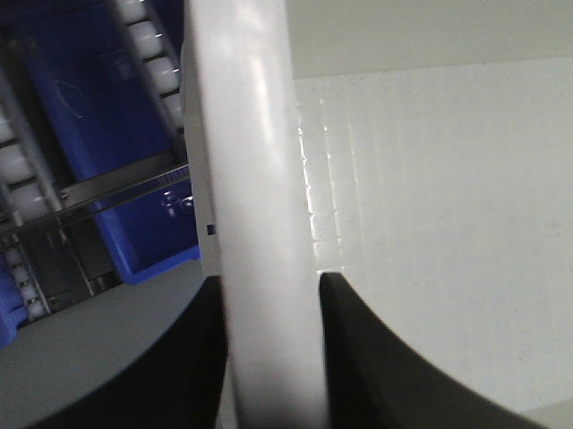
Which one's further back, the point at <536, 305> or the point at <372, 333>? the point at <536, 305>
Looking at this photo, what's the depth of the point at <207, 384>? 8.5cm
How far is the point at <372, 333> to the point at <389, 397>? 2.1cm
